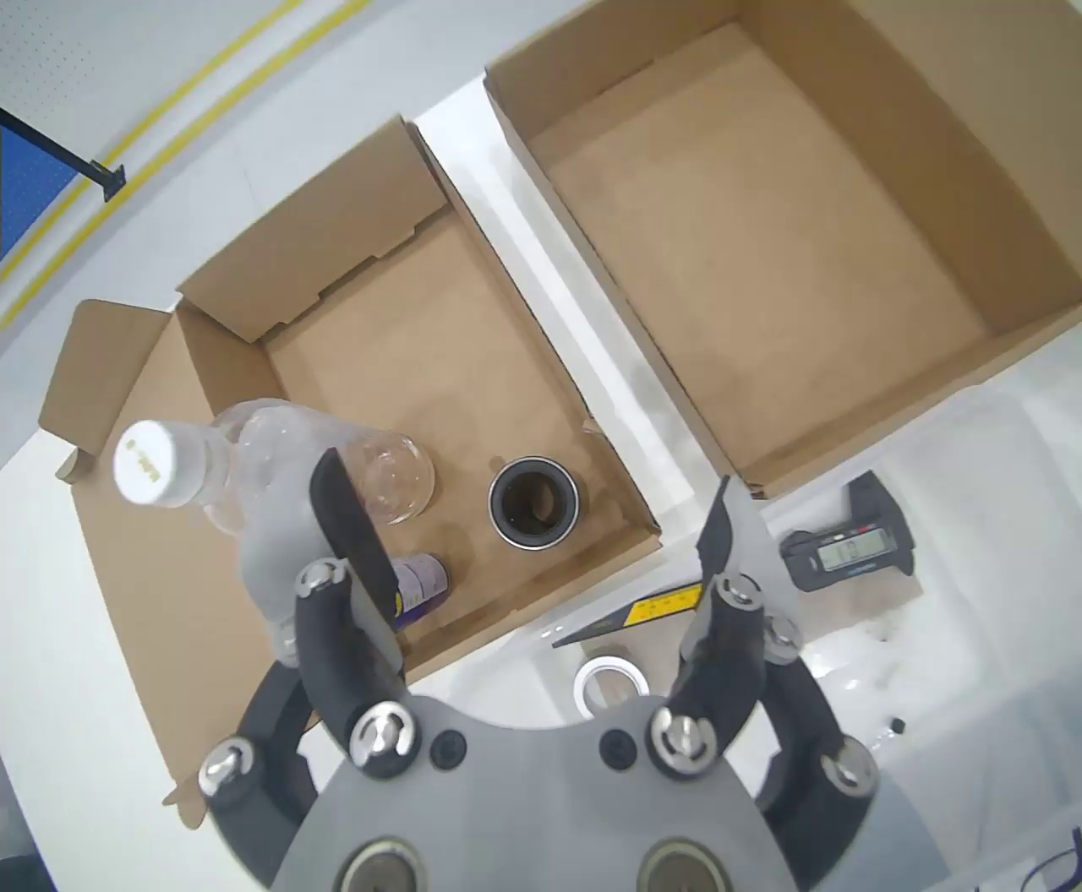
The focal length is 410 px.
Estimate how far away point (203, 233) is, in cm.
140.2
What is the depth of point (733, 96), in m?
0.280
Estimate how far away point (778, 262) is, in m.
0.268
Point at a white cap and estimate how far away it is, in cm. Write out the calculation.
Pixel: (159, 459)
Opposite edges: (113, 459), (211, 468)
Span in pixels = sqrt((211 - 113)^2 + (468 - 459)^2) = 98 px
Actual span: about 3.3 cm
Distance from the camera = focal length * actual span / span in pixels = 410 * 3.3 / 98 = 13.8 cm
